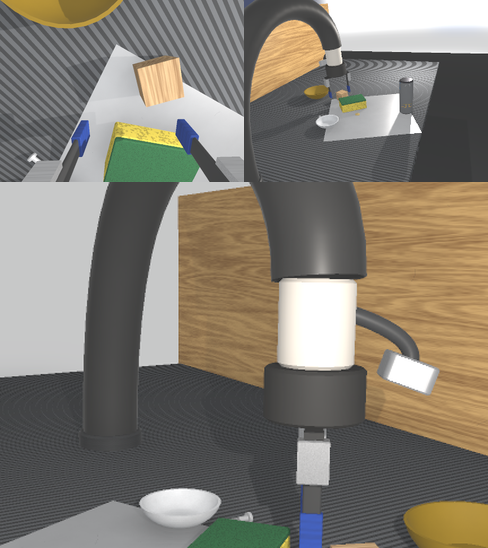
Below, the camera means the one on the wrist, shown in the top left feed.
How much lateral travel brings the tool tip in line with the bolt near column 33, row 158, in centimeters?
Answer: left 12.1
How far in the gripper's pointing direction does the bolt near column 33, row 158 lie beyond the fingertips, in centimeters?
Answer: 3.2
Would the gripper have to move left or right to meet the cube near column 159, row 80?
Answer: right
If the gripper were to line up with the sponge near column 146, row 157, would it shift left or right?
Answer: right
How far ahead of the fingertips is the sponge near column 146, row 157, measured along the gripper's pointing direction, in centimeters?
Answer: 0.8
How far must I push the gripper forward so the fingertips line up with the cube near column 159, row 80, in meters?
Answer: 0.009
